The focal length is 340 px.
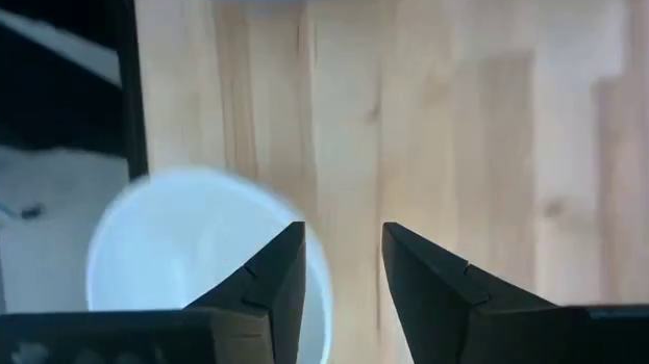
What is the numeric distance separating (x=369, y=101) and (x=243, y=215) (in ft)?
0.356

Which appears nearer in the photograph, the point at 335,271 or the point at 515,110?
the point at 515,110

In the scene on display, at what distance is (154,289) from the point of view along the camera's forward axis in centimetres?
21.8

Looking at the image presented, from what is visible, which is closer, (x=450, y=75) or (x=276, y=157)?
(x=450, y=75)

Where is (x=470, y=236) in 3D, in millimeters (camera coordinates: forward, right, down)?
(208, 89, 33)

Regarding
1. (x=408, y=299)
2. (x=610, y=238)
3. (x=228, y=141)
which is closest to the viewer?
(x=408, y=299)

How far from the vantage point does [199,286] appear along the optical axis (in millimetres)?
225

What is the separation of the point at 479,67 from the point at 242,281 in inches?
7.54

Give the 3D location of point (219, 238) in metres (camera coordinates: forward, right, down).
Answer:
(0.219, -0.068, 0.037)

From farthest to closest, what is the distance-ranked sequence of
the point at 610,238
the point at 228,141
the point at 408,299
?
the point at 228,141 > the point at 610,238 > the point at 408,299

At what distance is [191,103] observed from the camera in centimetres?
25.1

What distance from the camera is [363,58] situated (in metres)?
0.216

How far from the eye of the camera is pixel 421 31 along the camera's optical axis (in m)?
0.205

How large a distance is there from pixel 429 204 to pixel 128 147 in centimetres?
23.1

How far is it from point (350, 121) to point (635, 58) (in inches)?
6.13

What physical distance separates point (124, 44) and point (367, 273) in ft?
0.833

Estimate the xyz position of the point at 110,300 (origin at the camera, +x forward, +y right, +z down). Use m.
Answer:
(0.206, -0.132, 0.073)

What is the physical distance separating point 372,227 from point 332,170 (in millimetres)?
46

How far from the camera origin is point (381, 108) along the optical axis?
0.707ft

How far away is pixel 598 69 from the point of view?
183 millimetres

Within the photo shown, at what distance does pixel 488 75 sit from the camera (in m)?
0.198

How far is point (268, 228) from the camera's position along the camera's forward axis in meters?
0.216
